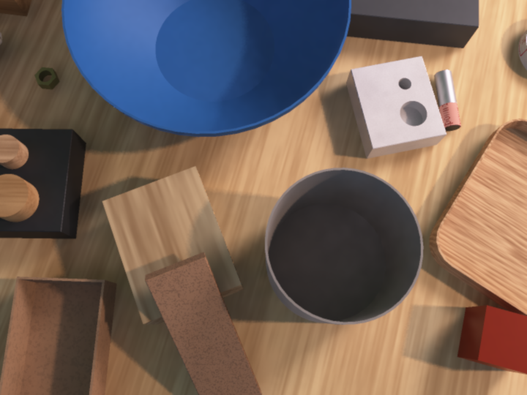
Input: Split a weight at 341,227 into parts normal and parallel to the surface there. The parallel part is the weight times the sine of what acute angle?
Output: 0°.
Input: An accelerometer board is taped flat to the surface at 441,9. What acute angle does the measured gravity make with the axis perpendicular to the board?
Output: 0°.
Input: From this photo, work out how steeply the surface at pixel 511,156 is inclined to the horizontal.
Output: 0°.
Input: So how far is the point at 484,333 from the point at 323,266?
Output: 0.122 metres.
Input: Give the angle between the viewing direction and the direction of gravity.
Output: 14°.
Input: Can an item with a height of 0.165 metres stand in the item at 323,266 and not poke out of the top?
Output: No.
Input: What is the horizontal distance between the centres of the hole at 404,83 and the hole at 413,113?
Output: 0.026 metres.
